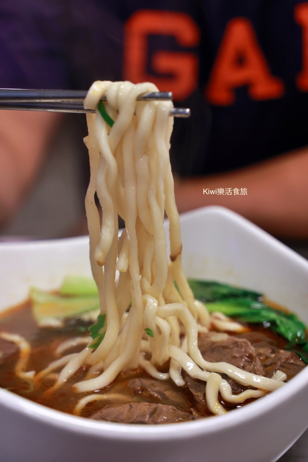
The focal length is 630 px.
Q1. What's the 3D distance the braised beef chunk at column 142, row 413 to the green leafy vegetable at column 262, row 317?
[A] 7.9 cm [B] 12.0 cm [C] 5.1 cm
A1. B

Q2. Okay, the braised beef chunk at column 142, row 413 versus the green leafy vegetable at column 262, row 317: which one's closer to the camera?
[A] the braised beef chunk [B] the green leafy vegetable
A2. A

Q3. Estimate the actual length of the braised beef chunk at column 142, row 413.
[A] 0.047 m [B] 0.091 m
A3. A

